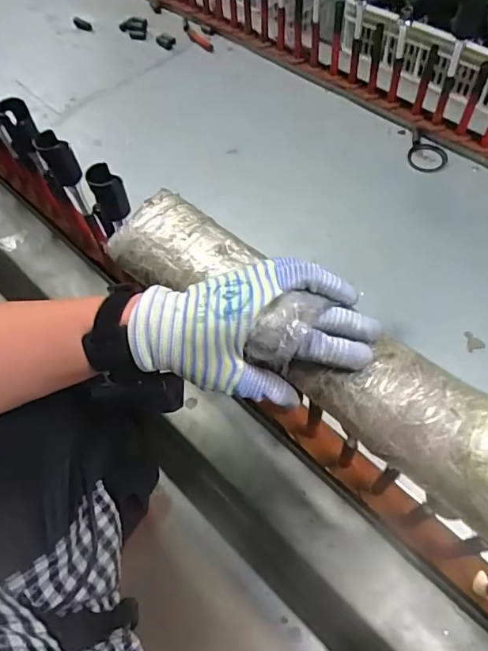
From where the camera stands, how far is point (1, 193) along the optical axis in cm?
97.4

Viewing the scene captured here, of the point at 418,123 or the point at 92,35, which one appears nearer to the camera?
the point at 418,123

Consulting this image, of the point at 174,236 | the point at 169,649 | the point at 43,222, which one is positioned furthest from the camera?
the point at 43,222

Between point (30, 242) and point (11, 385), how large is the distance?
61.8cm

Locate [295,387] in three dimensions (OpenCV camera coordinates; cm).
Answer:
(3.8, 4.5, 33.9)

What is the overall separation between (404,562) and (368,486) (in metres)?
0.098

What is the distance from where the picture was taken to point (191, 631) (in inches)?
28.76

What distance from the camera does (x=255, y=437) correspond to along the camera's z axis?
656 mm

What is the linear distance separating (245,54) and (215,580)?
1.191 m

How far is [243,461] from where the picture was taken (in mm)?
640

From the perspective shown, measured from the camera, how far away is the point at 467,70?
981 millimetres

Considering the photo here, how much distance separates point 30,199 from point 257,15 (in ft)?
2.799

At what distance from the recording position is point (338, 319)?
1.051 feet

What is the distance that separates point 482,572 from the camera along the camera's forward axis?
53.6 cm

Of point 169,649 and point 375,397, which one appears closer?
point 375,397

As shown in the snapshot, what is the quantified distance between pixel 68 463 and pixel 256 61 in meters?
1.078

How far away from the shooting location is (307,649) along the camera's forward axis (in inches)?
26.95

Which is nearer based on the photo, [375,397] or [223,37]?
[375,397]

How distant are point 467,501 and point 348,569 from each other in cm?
34.9

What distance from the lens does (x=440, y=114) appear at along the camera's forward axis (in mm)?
966

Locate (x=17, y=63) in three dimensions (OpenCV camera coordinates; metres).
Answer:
(-0.703, -0.810, 1.461)

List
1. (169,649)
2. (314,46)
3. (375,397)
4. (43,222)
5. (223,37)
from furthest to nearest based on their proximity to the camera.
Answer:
1. (223,37)
2. (314,46)
3. (43,222)
4. (169,649)
5. (375,397)

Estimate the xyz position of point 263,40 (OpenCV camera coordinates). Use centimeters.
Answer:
(5.0, -71.4, 117.7)
